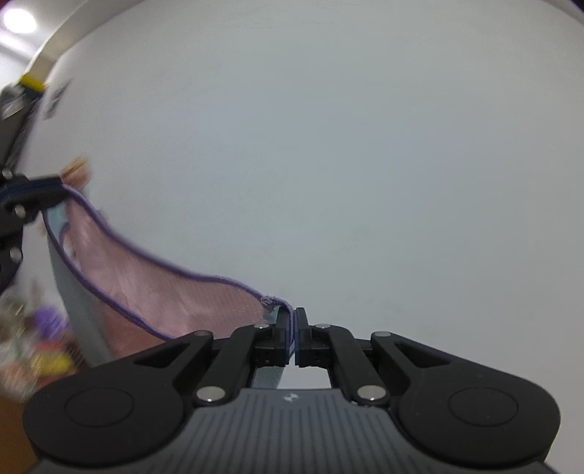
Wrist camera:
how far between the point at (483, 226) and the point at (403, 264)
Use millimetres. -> around 172 millimeters
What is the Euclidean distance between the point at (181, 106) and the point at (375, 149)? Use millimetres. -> around 393 millimeters
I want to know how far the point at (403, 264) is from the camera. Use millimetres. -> around 422 millimeters
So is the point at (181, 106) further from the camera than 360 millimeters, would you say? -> yes
